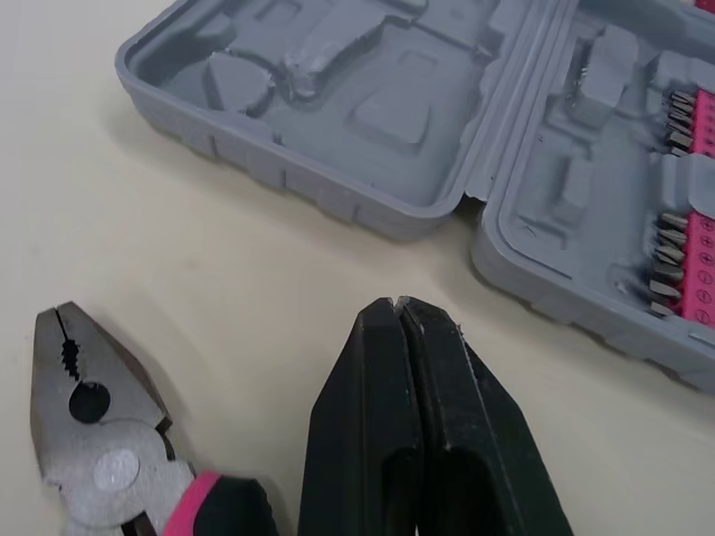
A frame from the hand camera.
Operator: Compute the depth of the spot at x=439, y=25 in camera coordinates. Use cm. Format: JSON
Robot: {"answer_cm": 20.4}
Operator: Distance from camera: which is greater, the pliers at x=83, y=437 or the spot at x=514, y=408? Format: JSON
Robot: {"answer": "pliers at x=83, y=437"}
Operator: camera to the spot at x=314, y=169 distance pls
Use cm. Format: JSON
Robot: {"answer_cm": 13.1}
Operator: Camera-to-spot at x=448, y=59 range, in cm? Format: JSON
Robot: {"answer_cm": 19.4}
